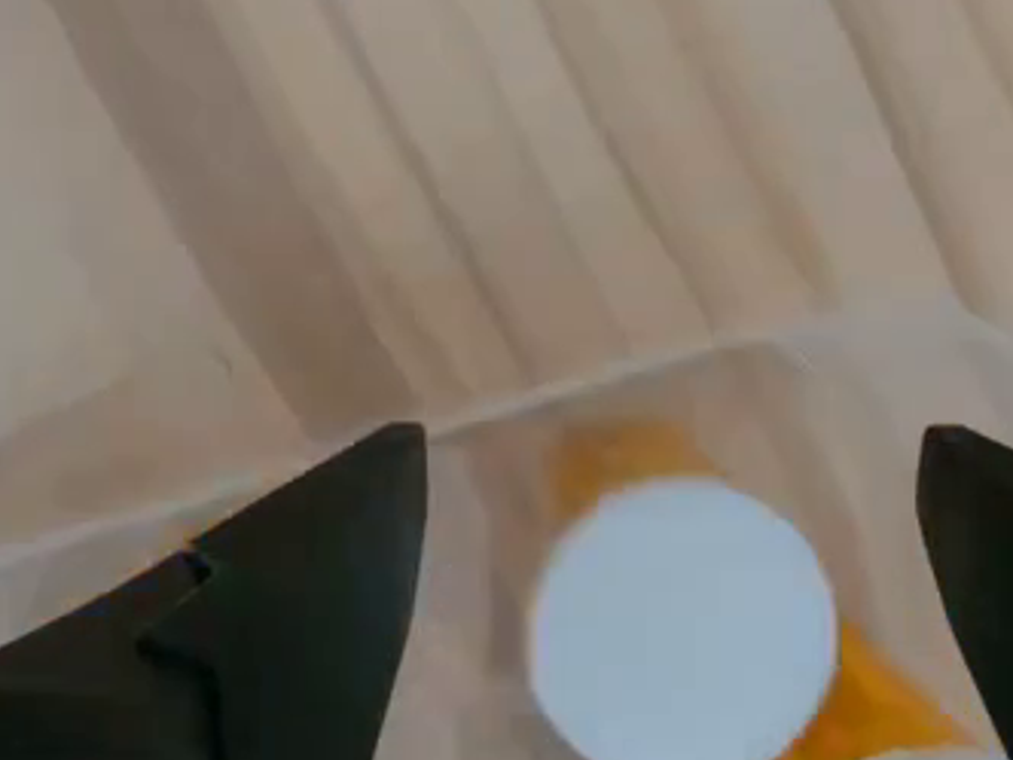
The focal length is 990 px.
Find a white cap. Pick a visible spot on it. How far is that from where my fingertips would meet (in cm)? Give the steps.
Where the fingertips would meet: pixel (690, 460), depth ~ 10.9 cm
White cap: pixel (681, 608), depth ~ 14.6 cm
Forward = object depth - fingertip depth = 14.6 - 10.9 = 3.7 cm
Right of the fingertips ~ 0.2 cm
Down from the fingertips ~ 2.8 cm
Distance = sqrt(forward**2 + right**2 + down**2) = sqrt(3.7**2 + 0.2**2 + 2.8**2) = 4.6 cm
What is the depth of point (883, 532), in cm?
22.5
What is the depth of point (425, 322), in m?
0.212
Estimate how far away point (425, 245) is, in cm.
21.1
